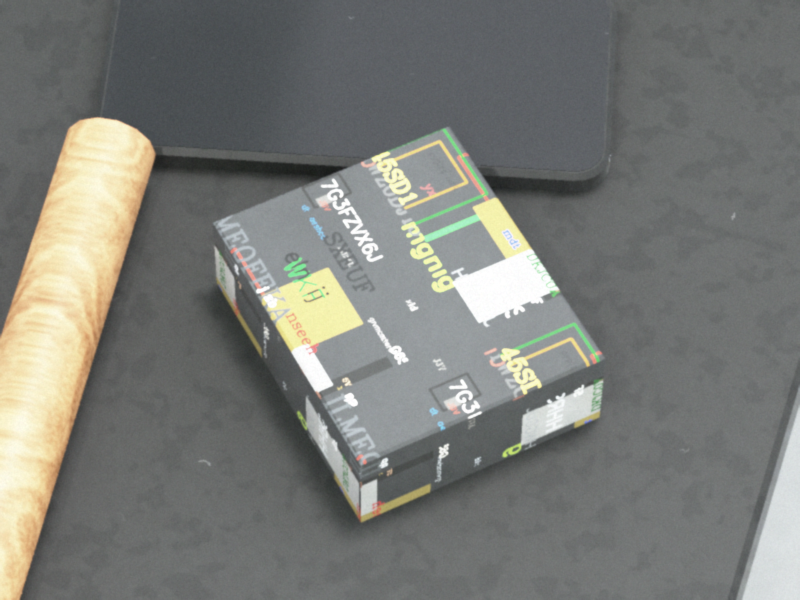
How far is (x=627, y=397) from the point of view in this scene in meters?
0.880

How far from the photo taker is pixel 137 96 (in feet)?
3.041

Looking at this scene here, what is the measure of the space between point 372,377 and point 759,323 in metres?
0.113

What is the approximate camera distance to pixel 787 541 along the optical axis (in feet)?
5.249

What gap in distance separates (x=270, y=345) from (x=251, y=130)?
0.250 ft

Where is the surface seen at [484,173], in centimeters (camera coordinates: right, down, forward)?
(2.3, -3.4, 91.4)

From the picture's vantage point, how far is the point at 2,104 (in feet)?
3.069

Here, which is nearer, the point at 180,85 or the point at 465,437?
the point at 465,437

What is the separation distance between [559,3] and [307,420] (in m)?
0.156

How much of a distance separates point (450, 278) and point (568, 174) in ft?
0.208

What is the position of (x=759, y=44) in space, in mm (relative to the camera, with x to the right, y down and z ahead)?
(102, -72, 950)

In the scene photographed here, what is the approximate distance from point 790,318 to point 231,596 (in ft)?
0.558

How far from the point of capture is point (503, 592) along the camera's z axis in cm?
84.6

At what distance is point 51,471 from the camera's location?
2.775 ft

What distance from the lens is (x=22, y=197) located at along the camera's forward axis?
91.7 centimetres

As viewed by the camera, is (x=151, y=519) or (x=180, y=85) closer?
(x=151, y=519)

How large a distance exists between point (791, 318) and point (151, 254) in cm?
17.3

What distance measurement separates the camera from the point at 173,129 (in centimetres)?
92.0

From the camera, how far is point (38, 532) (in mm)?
839

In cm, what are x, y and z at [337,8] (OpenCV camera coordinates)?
(-1.8, -8.2, 94.6)

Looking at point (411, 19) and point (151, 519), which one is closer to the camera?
point (151, 519)
